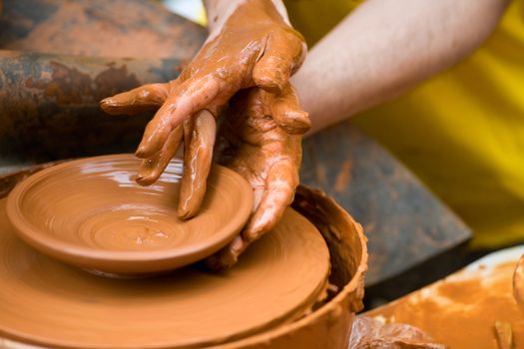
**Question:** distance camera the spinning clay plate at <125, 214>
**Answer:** Roughly 78.8 cm.

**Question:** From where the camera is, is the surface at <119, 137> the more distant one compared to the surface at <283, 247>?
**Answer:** Yes.

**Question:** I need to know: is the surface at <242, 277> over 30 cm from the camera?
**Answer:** Yes.

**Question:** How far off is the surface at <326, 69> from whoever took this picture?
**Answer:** Roughly 106.3 cm.

